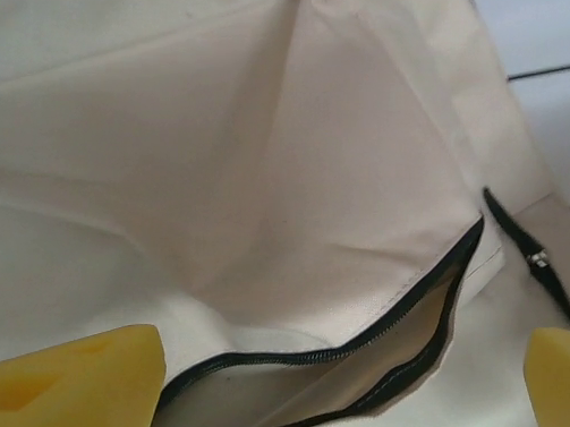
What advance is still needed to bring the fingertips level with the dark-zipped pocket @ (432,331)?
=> 9 centimeters
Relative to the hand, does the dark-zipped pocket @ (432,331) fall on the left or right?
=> right
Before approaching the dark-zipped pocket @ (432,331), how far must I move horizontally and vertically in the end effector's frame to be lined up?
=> right 4 centimeters and down 9 centimeters
